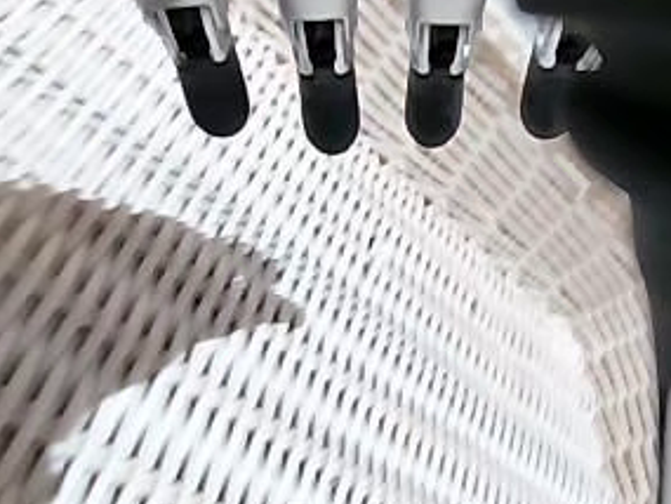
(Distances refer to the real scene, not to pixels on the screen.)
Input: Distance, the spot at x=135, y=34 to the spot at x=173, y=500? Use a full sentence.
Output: The Euclidean distance from the spot at x=135, y=34 to the spot at x=173, y=500 measures 13.0 centimeters.
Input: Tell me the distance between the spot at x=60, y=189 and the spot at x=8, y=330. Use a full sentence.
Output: A string stretched from the spot at x=60, y=189 to the spot at x=8, y=330 would measure 3.9 centimeters.
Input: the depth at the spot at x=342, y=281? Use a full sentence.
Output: Along the camera's viewing axis, the spot at x=342, y=281 is 22.9 centimeters out.
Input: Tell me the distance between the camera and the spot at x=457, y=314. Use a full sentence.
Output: The image puts the spot at x=457, y=314 at a depth of 26.7 centimeters.
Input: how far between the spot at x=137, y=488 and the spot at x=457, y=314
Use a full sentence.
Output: The spot at x=457, y=314 lies at a distance from the spot at x=137, y=488 of about 14.8 centimeters.
